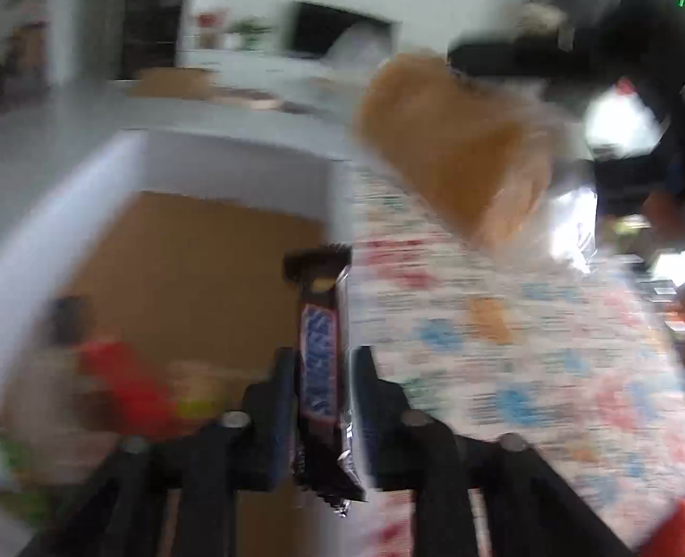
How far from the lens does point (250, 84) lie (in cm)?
237.9

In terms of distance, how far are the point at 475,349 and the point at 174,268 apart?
0.372 m

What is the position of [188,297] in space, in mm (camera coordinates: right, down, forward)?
(-157, 20, 308)

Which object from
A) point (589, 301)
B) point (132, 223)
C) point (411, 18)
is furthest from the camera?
point (411, 18)

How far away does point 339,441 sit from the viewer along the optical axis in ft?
0.304

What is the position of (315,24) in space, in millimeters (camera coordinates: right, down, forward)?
(-193, -2174, 2172)

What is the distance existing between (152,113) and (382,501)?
8.375 feet

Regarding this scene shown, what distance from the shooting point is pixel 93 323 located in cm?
24.8

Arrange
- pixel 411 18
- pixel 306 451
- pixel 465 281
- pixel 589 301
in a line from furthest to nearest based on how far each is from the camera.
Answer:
pixel 411 18 > pixel 589 301 > pixel 465 281 > pixel 306 451

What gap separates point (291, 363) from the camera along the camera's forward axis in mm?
105

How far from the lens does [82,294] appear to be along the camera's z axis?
0.263 m

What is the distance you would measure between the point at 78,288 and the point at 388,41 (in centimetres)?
296.0

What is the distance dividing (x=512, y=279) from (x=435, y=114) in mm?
500

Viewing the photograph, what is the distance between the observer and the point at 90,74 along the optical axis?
7.811 ft

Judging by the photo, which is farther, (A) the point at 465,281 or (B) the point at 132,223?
(A) the point at 465,281

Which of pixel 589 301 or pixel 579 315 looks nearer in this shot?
pixel 579 315

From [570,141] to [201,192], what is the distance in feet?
1.402

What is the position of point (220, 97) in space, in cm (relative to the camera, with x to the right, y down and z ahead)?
(-94.9, -143.9, 218.3)

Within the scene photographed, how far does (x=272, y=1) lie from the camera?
2016mm

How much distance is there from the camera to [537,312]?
1.562ft

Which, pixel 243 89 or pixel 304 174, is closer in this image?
pixel 304 174

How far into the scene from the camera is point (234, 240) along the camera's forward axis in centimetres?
38.0

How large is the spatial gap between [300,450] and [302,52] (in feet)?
10.032
